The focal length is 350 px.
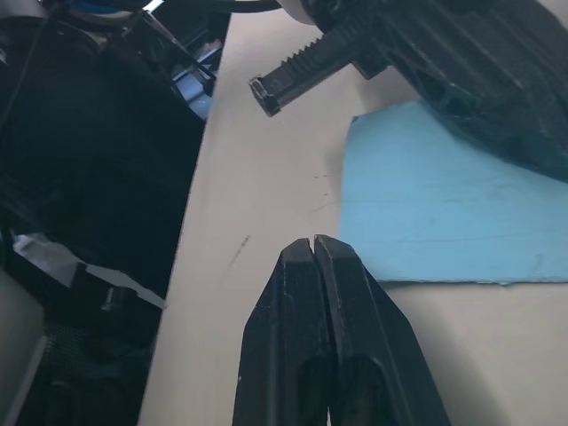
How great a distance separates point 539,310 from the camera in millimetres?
77

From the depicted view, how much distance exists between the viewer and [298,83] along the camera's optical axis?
0.110 metres

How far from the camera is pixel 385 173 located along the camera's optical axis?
0.116 m

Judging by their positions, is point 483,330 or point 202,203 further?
point 202,203

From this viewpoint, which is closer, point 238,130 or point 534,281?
point 534,281

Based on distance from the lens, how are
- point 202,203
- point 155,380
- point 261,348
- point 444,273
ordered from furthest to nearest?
point 202,203 > point 155,380 > point 444,273 > point 261,348

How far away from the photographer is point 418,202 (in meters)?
0.103

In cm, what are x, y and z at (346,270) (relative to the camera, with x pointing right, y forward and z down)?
(1.3, 7.3, 1.3)

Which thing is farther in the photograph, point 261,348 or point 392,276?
point 392,276

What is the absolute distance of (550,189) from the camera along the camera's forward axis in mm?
85

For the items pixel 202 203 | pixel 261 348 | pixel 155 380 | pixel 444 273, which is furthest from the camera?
pixel 202 203

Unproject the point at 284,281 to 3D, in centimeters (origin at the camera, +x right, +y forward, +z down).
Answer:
(0.0, 7.1, 1.5)

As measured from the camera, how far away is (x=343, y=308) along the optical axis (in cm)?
6.4

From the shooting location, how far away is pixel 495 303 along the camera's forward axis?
3.24 inches

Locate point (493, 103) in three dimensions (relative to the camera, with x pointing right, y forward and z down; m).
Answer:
(0.050, 0.081, -0.025)

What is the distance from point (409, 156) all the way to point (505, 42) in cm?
4.1

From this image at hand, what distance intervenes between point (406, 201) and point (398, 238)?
0.48 inches

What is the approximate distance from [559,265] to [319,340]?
6.0 centimetres

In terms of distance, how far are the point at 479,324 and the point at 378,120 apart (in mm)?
78

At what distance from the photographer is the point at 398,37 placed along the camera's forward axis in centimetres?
9.5

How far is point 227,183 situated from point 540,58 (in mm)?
136

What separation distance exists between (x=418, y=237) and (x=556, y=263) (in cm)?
3.2

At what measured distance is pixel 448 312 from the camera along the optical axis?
3.41 inches
